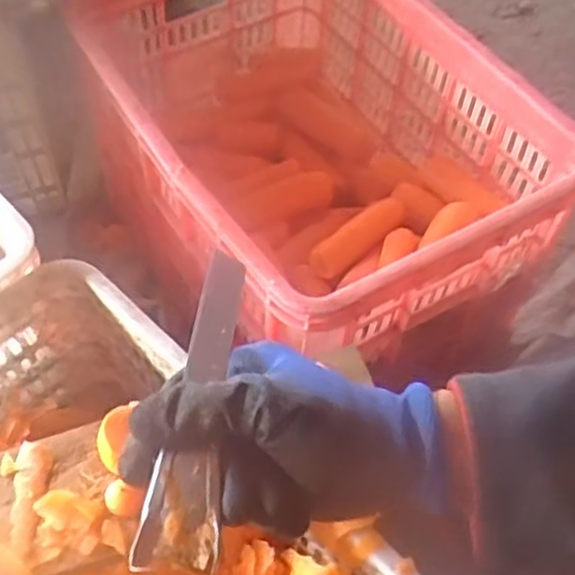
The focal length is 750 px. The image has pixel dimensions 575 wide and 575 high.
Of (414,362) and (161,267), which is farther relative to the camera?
(161,267)

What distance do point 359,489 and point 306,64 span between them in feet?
2.590

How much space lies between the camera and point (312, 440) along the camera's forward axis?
0.330 metres

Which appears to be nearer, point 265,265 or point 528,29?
point 265,265

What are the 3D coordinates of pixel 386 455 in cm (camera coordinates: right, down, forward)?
(4.4, 7.5, 33.1)

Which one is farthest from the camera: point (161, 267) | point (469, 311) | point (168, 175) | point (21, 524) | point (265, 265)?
point (161, 267)

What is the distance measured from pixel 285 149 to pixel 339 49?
14.0cm

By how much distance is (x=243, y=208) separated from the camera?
0.945 metres

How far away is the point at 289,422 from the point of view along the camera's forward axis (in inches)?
12.90

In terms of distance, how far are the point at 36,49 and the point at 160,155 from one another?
75.1 centimetres

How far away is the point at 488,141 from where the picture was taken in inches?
32.61

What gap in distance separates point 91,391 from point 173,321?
0.145m

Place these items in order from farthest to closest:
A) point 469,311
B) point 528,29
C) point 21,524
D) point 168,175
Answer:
1. point 528,29
2. point 469,311
3. point 168,175
4. point 21,524

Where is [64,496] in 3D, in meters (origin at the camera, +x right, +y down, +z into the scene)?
(-0.151, 0.142, 0.489)

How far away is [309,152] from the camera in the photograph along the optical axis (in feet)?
3.276

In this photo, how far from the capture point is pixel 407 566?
0.496 meters

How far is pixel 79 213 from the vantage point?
1070 mm

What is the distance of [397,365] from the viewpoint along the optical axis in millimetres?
782

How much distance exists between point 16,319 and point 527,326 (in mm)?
602

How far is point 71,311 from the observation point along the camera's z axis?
2.216 feet

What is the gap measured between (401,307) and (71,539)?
14.60 inches

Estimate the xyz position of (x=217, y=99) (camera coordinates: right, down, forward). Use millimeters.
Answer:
(-93, -244, 1008)

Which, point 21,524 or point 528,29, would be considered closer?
point 21,524
